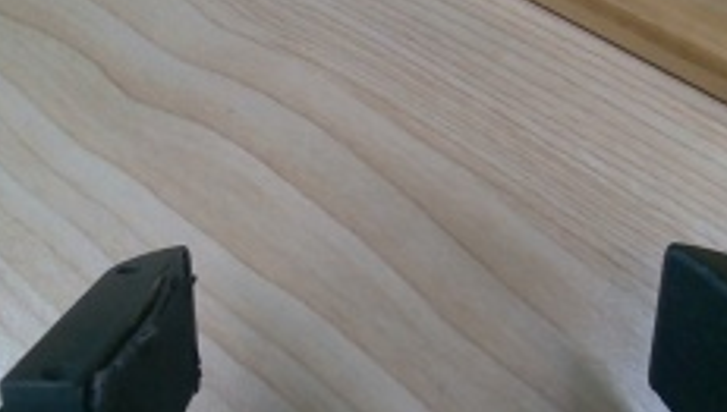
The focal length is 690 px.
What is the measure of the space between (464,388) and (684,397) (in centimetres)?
3.7

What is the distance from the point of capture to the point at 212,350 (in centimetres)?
12.1

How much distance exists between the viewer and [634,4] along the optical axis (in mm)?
143

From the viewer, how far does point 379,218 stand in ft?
0.435

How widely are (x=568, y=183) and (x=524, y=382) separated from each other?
0.135 ft

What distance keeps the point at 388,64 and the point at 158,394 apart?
0.320ft

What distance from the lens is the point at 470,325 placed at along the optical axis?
120mm

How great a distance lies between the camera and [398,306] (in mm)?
123

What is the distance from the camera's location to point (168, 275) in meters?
0.084

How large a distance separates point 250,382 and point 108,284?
0.043m

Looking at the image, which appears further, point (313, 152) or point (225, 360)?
point (313, 152)

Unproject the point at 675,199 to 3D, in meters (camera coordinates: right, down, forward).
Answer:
(0.059, -0.001, 0.129)

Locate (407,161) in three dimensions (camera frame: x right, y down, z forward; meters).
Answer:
(0.009, -0.009, 0.139)

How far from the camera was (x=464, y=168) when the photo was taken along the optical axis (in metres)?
0.137

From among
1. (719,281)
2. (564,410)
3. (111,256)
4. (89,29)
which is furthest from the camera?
(89,29)

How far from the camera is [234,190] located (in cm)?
13.9

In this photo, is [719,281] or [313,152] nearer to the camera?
[719,281]

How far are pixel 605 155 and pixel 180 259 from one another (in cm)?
8.7

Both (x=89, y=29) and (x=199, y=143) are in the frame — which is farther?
(x=89, y=29)

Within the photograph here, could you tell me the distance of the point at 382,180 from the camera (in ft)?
0.450

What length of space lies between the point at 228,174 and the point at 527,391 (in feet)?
0.238

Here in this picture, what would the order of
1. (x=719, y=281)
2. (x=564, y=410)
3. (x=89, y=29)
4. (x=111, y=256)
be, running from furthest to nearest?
(x=89, y=29) → (x=111, y=256) → (x=564, y=410) → (x=719, y=281)

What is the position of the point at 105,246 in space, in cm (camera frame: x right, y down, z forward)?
(-5.1, 0.8, 13.5)
